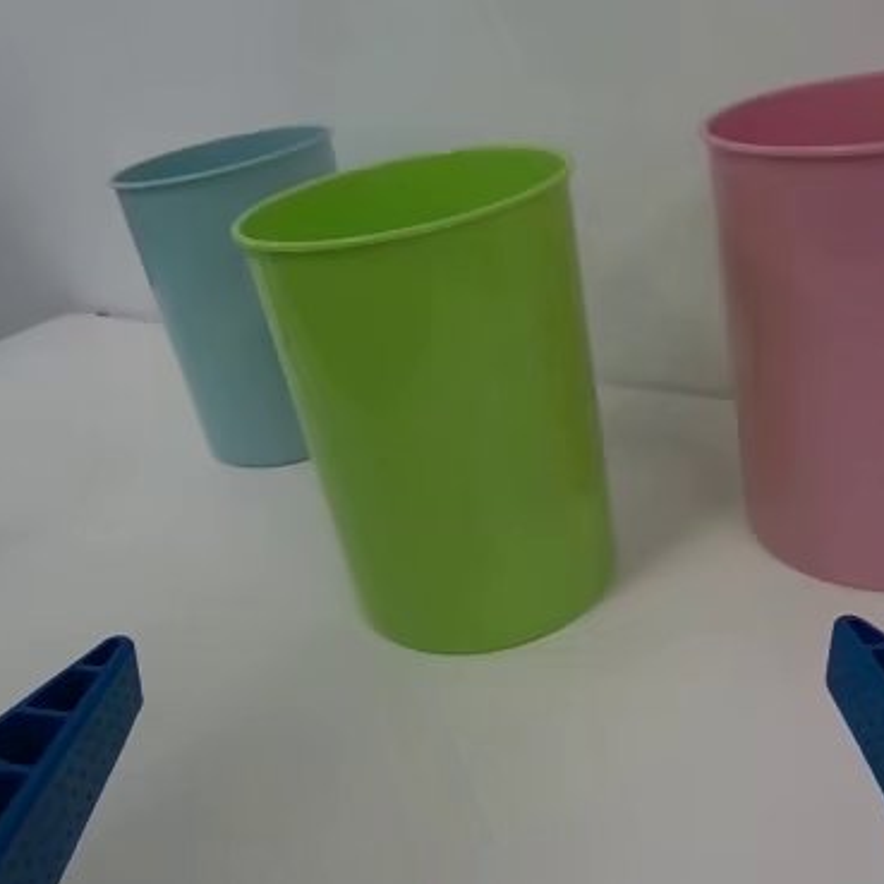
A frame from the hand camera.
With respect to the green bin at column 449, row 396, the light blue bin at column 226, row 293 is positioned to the left in the frame.
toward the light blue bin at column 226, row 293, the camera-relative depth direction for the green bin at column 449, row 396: farther
